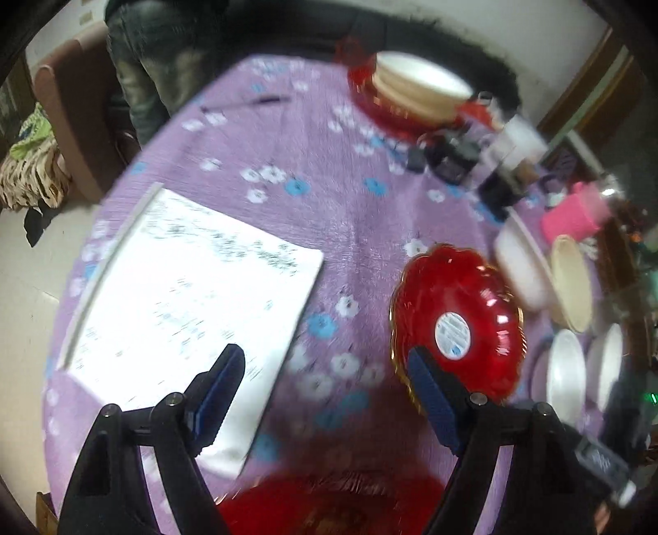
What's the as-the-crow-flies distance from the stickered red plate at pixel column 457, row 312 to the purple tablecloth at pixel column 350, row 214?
138 mm.
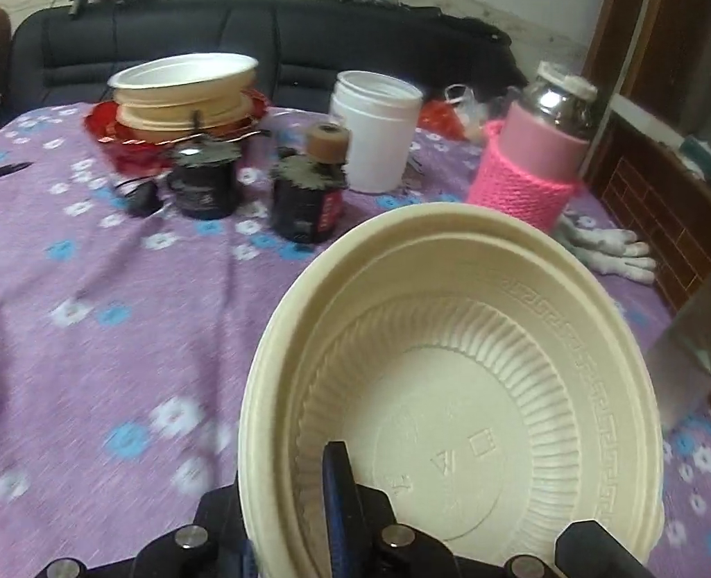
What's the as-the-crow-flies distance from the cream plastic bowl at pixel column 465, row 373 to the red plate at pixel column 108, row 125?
429 mm.
